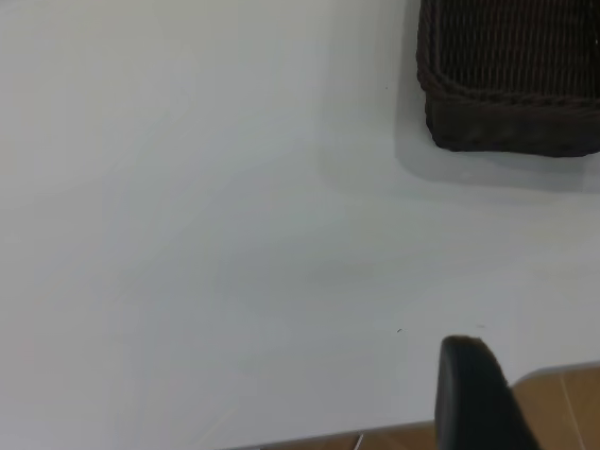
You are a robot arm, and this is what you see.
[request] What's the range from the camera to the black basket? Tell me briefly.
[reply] 55.9 cm, roughly.
